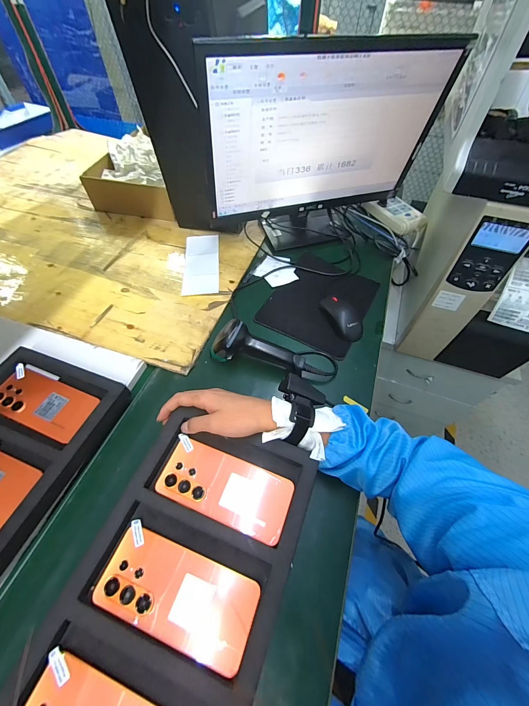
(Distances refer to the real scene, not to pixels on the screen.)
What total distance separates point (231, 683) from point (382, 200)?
3.199ft

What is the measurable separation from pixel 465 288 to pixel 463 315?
6.6 centimetres

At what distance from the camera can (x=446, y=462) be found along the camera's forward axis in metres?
0.35

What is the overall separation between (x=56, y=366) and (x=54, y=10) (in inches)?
54.85

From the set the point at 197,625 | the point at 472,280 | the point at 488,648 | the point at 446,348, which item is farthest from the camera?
the point at 446,348

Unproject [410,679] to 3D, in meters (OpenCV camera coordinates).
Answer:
(0.133, 0.297, 0.260)

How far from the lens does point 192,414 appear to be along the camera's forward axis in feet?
1.36

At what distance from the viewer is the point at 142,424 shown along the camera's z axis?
46.5 centimetres

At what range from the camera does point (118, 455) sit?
1.436 ft

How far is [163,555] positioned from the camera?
0.33 m

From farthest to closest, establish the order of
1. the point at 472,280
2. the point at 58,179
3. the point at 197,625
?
the point at 58,179 → the point at 472,280 → the point at 197,625

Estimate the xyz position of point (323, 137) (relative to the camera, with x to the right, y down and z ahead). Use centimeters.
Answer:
(11.9, -43.4, 57.7)

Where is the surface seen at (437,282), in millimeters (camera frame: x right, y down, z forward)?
(338, -138, 559)

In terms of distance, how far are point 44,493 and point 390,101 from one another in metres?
0.88

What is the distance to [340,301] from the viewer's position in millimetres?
610

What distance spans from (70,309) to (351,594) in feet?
2.37

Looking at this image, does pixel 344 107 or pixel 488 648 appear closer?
pixel 488 648

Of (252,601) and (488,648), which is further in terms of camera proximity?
(252,601)

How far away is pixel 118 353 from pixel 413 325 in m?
0.63

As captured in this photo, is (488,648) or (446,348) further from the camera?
(446,348)

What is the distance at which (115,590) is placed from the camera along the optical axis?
0.31 meters

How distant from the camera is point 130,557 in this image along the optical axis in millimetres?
329

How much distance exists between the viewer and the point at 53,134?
107.9 cm
